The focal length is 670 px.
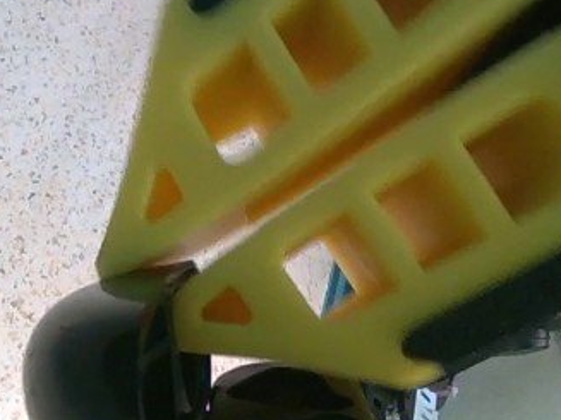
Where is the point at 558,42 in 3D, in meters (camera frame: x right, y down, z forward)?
(0.028, -0.017, 0.067)

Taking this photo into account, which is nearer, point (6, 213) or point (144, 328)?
point (144, 328)

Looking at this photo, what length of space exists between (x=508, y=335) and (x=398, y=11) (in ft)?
0.130

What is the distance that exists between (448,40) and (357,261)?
0.026 m

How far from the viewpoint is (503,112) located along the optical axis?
0.069m

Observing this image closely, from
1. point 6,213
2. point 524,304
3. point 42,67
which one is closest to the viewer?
point 524,304

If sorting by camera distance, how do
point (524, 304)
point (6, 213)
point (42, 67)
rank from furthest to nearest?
1. point (42, 67)
2. point (6, 213)
3. point (524, 304)

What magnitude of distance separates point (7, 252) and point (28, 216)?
2.2cm

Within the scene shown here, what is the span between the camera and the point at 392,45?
72mm

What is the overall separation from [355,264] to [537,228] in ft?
0.070

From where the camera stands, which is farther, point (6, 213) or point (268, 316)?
point (6, 213)

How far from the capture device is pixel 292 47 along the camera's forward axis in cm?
8.1

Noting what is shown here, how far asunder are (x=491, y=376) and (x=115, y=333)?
0.691 metres

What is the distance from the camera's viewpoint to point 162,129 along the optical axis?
8.0cm

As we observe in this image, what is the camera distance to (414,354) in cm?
7.1

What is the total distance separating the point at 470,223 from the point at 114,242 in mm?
42

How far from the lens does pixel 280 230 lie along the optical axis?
0.245 ft

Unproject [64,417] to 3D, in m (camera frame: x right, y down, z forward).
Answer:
(-0.022, 0.021, 0.067)

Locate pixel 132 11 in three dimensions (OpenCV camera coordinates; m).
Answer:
(-0.090, -0.122, 0.416)

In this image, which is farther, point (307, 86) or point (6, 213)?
point (6, 213)

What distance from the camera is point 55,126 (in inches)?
13.56

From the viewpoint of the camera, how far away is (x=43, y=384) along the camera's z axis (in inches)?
2.68

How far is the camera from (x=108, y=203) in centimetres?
35.7
